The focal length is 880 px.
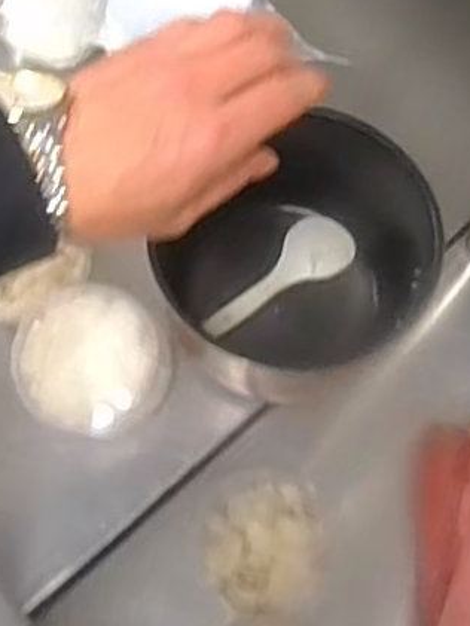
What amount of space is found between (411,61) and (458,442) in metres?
0.592

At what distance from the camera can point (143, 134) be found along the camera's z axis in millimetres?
354

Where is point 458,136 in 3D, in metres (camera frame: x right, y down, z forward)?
(0.289, -0.230, 1.107)

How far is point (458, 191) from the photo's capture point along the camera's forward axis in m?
1.106

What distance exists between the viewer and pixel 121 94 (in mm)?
358

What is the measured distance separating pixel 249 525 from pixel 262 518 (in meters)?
0.013

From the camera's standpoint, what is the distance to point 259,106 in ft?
1.212

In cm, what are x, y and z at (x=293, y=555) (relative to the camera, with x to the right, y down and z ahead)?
(4.7, 18.6, 71.5)

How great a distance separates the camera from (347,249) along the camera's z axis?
807 mm

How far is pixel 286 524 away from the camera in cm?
72.5

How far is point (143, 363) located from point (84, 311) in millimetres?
64

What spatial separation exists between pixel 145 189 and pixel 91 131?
33 mm

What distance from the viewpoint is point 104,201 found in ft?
1.169

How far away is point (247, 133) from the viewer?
1.204 ft

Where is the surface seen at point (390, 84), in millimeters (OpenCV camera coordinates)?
(208, -307, 1139)

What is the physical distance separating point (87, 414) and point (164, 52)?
0.407 metres

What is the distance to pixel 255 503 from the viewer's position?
730 millimetres
